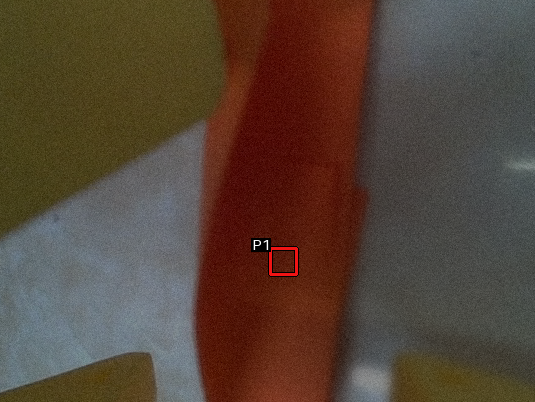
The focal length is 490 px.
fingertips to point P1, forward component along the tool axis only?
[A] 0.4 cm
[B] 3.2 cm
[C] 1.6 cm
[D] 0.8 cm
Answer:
[B] 3.2 cm
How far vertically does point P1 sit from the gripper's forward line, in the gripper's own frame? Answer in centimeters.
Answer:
0.5 cm up.
